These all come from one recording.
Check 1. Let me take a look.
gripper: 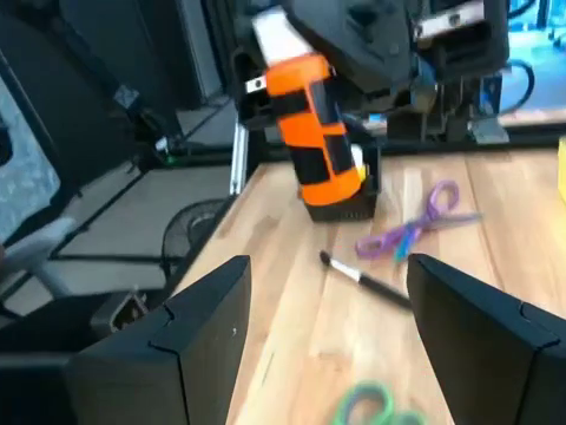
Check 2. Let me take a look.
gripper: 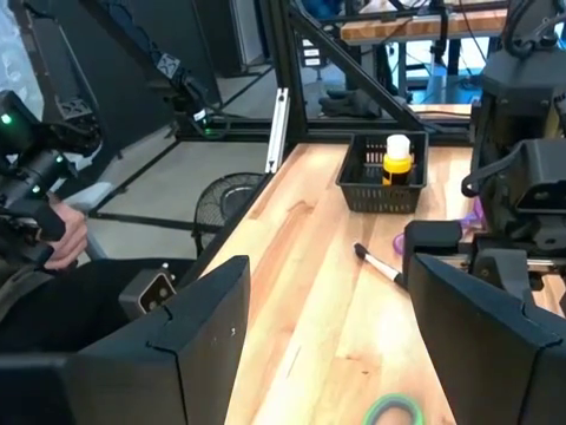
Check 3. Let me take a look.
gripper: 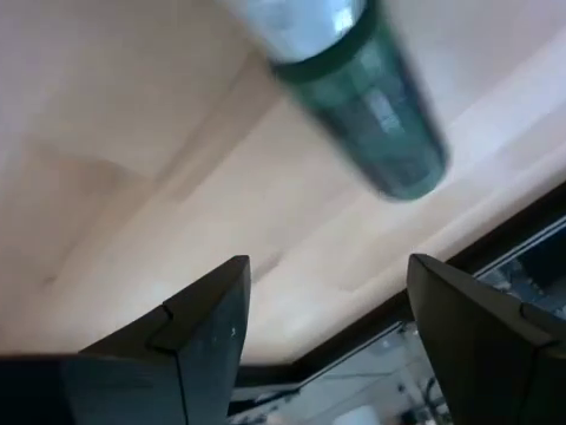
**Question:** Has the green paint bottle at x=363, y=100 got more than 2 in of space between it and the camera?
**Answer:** Yes

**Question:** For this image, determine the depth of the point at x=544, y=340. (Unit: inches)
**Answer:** Maybe 2.4 in.

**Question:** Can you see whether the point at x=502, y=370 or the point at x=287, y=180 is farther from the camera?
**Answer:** The point at x=287, y=180 is the farther one.

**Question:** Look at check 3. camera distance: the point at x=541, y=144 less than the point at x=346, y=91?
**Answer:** No

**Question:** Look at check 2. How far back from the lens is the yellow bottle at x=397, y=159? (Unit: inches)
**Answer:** That's 17.9 in.

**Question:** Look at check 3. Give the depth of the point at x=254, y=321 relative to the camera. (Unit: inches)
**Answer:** Looks like 10.5 in.

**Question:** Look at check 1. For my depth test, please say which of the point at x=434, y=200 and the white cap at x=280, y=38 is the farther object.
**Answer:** The point at x=434, y=200 sits farther back.

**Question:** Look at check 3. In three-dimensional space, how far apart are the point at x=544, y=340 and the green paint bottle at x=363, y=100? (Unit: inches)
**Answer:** About 2.7 in.

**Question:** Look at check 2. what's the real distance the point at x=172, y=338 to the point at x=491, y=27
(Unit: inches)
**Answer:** The distance is about 63.0 in.

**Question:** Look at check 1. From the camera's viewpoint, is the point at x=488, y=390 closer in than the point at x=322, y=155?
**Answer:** Yes

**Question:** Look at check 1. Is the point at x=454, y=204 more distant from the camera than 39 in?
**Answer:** No

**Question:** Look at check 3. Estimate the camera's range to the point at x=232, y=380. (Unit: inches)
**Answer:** Depth: 3.5 in.

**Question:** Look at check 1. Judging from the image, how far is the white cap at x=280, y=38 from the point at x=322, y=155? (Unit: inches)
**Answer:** Approximately 2.4 in.

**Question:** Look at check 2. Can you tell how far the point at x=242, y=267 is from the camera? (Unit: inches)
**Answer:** 3.9 in or so.

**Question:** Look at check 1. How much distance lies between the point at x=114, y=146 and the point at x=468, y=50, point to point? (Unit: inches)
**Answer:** Estimated: 125.2 in.

